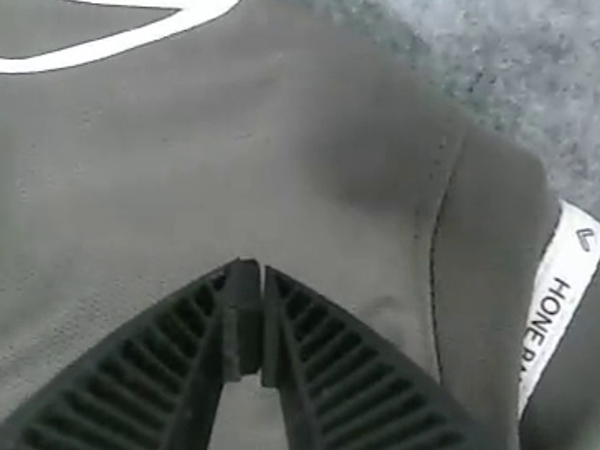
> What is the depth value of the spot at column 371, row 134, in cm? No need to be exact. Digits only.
14
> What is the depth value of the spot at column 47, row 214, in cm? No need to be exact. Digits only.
15
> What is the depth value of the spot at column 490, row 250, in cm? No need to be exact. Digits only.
14
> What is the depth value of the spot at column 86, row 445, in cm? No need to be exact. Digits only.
9
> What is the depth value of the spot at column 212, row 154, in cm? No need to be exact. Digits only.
15
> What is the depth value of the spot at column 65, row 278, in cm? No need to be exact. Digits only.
15
